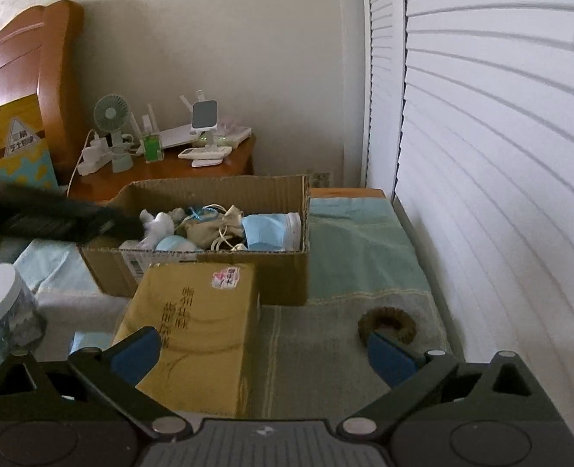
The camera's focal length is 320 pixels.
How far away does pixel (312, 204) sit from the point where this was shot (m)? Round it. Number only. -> 0.43
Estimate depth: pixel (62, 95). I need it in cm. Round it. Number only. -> 69
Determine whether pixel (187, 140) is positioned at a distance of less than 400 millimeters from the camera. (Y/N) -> N.
